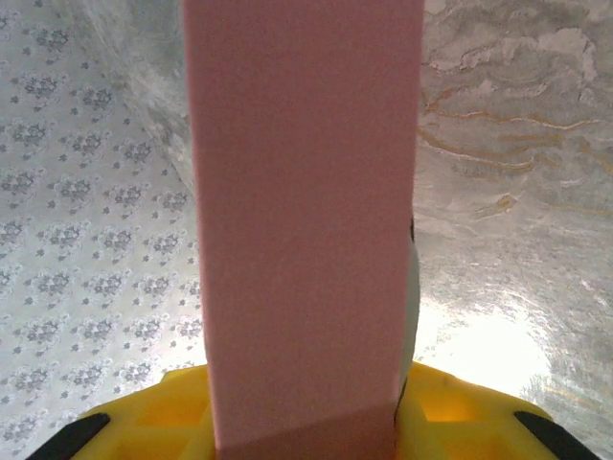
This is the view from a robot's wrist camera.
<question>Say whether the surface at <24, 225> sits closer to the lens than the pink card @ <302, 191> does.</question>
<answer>no</answer>
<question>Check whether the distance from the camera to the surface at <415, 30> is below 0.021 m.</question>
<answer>no</answer>
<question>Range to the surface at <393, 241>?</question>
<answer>about 0.057 m</answer>
